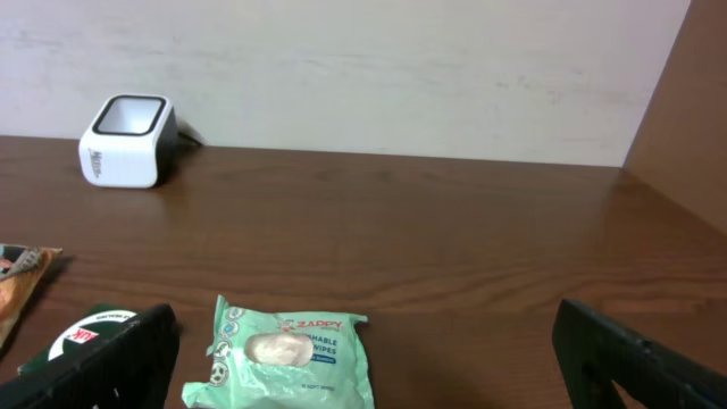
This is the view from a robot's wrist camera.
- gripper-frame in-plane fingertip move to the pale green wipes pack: Left 1.8 in and down 4.6 in.
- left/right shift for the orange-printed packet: Left 10.5 in.
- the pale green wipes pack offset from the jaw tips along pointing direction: 4.0 in.
